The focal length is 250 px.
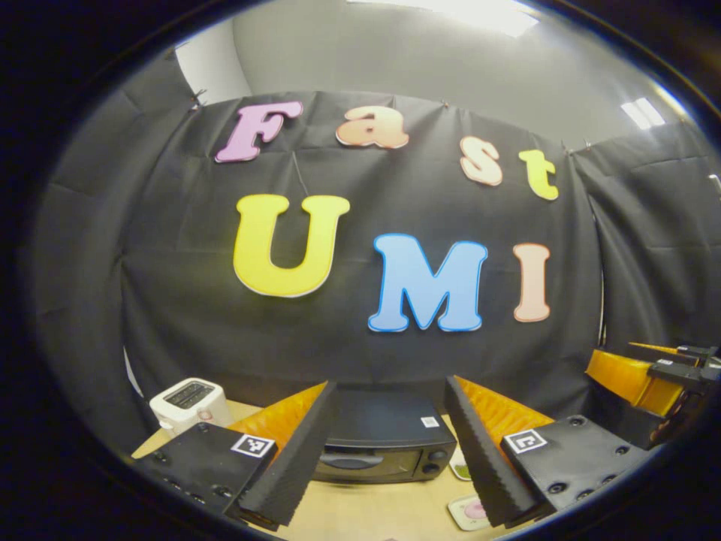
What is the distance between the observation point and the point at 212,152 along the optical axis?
2.208 ft

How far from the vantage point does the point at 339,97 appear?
2.305 ft

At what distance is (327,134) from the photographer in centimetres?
69.1

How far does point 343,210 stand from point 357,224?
2.52 inches

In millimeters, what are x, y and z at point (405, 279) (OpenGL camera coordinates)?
(130, -28, -679)

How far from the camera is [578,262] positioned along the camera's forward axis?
661 mm

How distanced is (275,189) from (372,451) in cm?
79.6

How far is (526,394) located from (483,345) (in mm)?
388

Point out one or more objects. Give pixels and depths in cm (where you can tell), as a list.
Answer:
- white toaster [189, 403]
- table [369, 511]
- electric oven [381, 444]: 31.4 cm
- handle [351, 459]

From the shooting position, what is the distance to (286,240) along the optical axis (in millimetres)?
681

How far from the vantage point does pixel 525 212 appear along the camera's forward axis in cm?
70.4

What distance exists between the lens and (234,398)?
63.7 centimetres

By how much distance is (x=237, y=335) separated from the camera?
0.641m

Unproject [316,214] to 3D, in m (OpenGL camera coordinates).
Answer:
(-0.130, 0.184, -0.674)

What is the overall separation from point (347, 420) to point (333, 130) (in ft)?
3.079
